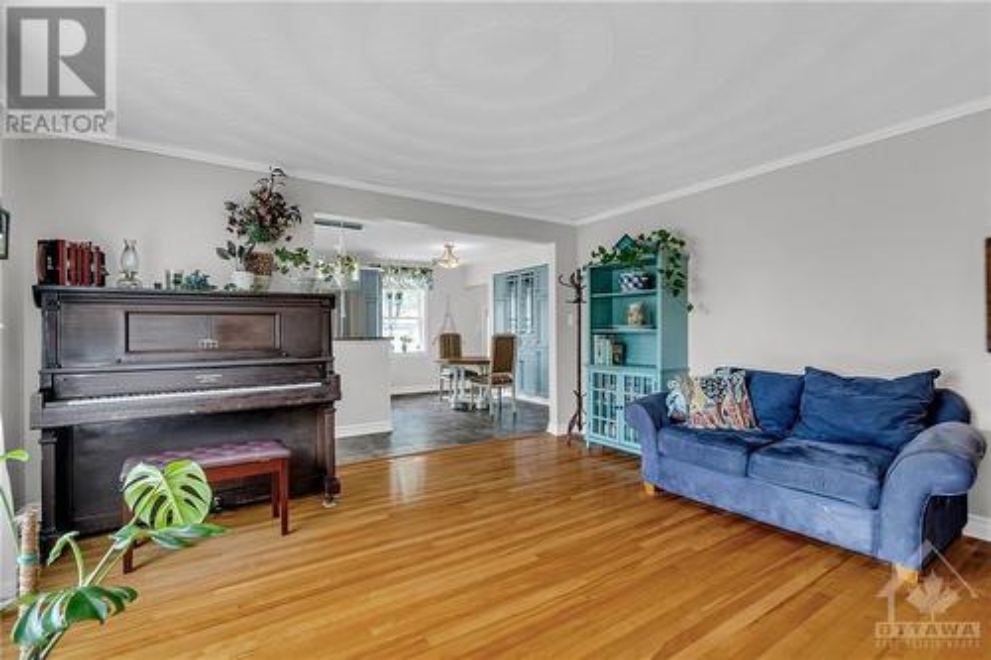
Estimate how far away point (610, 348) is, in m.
4.69
